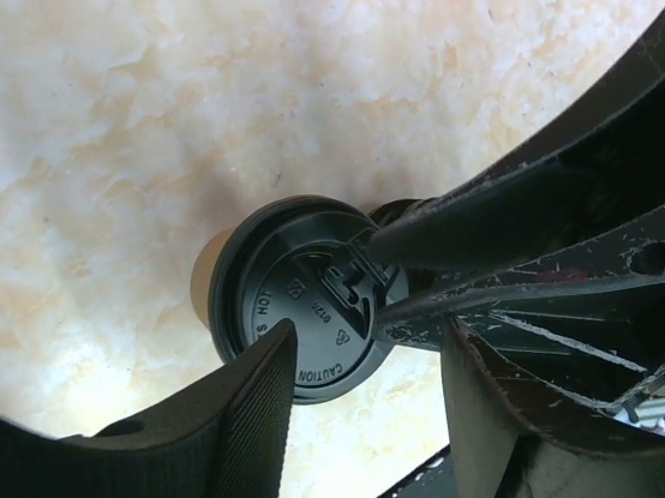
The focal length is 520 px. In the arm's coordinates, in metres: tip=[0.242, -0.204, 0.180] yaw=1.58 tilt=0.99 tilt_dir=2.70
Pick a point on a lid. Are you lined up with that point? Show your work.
Lid: pixel (298, 274)
Where the gripper would land if it went straight down: (277, 310)
Error right in the picture ≈ 0.008 m
Error up in the picture ≈ 0.015 m
Picture right, in the arm's axes = (cos(yaw), sin(yaw)) = (cos(1.58), sin(1.58)) = (-0.009, 1.000)
Picture up, in the arm's axes = (-sin(yaw), cos(yaw)) = (-1.000, -0.009)
Move = error right × picture right + error up × picture up = 0.008 × (-0.009, 1.000) + 0.015 × (-1.000, -0.009) = (-0.015, 0.008) m
Target = tip + move = (0.242, -0.204) + (-0.015, 0.008) = (0.227, -0.196) m
Length of the move = √((-0.015)² + 0.008²) = 0.017 m
Lined up (within 0.02 m)? 0.017 < 0.02, so yes
